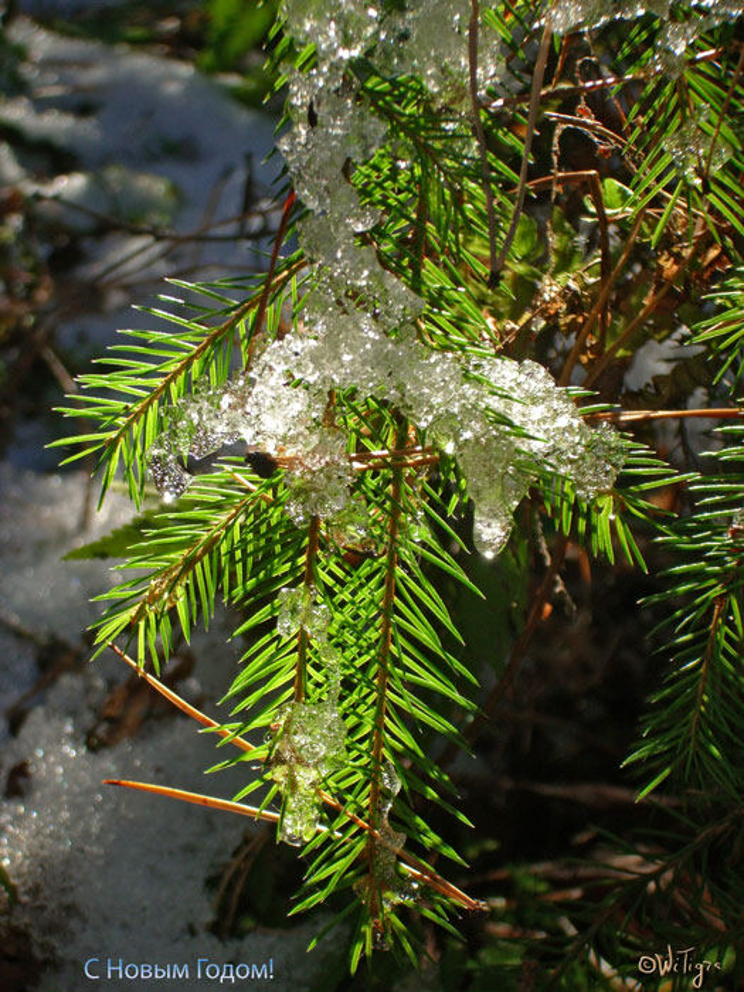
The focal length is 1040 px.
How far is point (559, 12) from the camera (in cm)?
15.4
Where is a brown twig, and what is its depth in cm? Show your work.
Pixel: (325, 797)
Edges: (109, 646), (481, 910)
Span in pixels = √((481 − 109)² + (910 − 646)²) = 456 px
Physical span ≈ 7.5 cm
Distance = focal length × physical span ÷ span in pixels = 1040 × 7.5 ÷ 456 = 17.1 cm
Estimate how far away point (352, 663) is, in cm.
16.4
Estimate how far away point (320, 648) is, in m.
0.159
